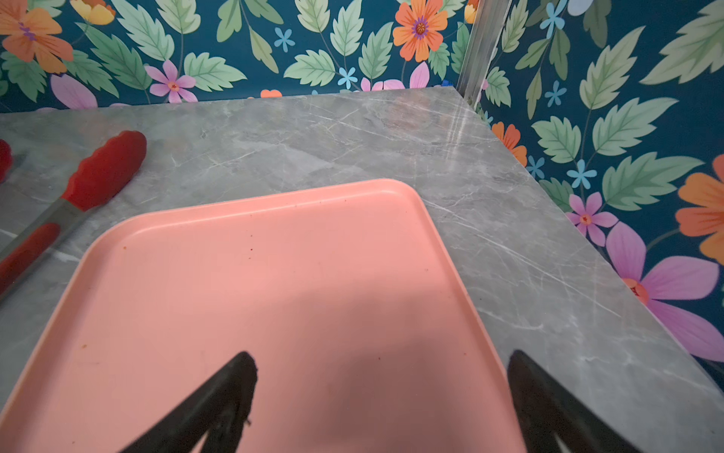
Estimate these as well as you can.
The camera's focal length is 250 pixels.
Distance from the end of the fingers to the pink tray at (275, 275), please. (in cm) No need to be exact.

13

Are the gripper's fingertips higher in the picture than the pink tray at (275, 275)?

no

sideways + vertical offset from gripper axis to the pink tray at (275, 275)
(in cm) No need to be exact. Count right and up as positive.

[-8, -4]

